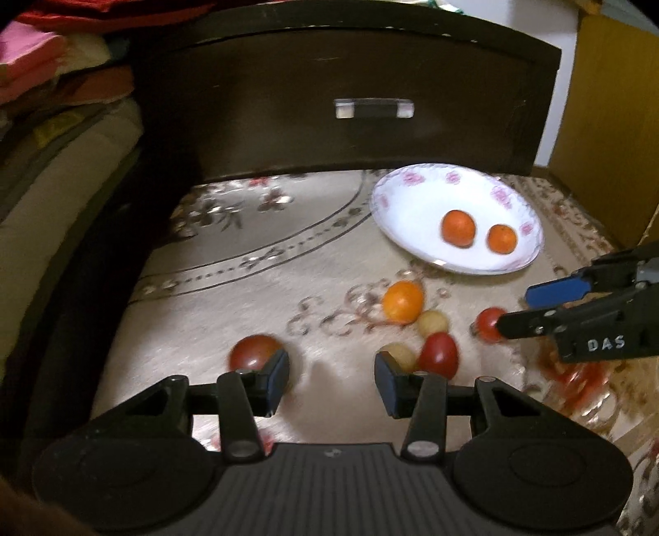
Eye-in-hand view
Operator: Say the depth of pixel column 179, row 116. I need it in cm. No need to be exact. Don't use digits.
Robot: Thirty centimetres.
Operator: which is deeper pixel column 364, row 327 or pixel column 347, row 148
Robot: Pixel column 347, row 148.
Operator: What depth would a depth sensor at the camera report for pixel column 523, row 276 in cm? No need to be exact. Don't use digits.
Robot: Twenty-six centimetres.
